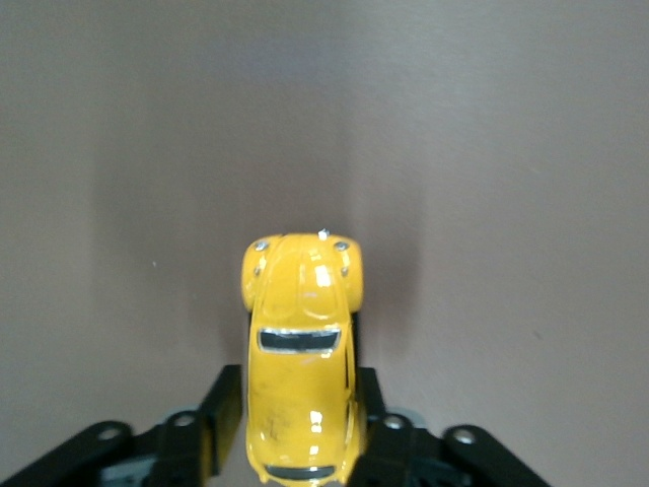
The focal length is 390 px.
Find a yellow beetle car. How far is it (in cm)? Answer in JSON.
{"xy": [300, 278], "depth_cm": 13.4}
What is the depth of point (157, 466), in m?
0.091
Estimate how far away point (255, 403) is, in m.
0.135
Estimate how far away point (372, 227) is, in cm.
16.5
